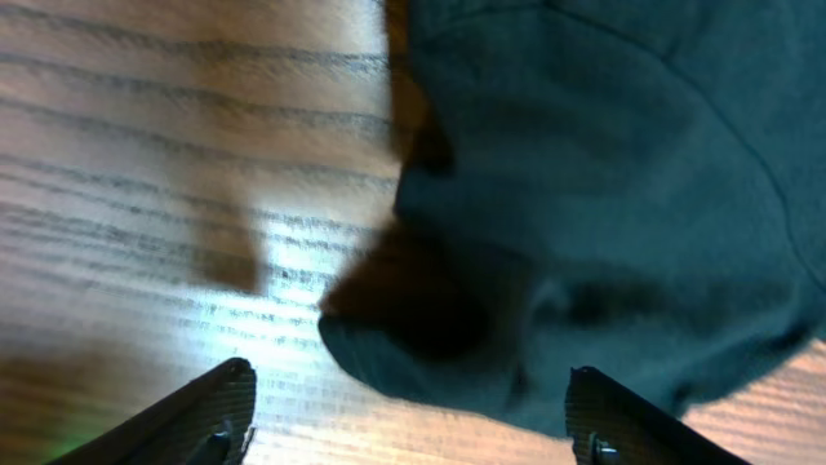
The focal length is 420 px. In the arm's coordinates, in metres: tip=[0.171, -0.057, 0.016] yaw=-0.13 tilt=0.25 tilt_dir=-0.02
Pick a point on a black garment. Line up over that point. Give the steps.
Black garment: pixel (621, 215)
Going straight down, the gripper lands at: (385, 305)
Gap right in the image ≈ 0.068 m
Gap up in the image ≈ 0.025 m
Image right, in the arm's axes = (cos(yaw), sin(yaw)) = (cos(-0.13), sin(-0.13)) = (0.992, -0.130)
Image up, in the arm's axes = (-sin(yaw), cos(yaw)) = (0.130, 0.992)
Move = gap right * image right + gap up * image up = 0.068 * (0.992, -0.130) + 0.025 * (0.130, 0.992) = (0.071, 0.016) m
Goal = tip + move = (0.171, -0.057) + (0.071, 0.016) = (0.242, -0.041) m
Distance to move = sqrt(0.071^2 + 0.016^2) = 0.073 m
Already lined up (within 0.02 m)? 0.073 >= 0.02, so no
